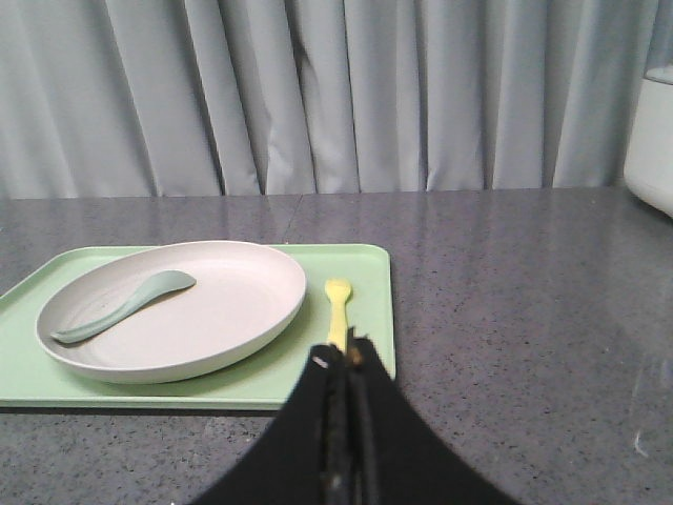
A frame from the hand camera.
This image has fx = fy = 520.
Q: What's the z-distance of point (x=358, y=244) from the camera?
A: 584 millimeters
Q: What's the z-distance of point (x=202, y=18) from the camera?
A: 730 millimeters
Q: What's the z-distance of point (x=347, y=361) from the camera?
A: 101 millimeters
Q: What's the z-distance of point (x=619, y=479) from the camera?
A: 292 millimeters
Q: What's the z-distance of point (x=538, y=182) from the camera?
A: 789 millimeters
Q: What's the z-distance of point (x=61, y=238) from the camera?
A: 687 millimeters
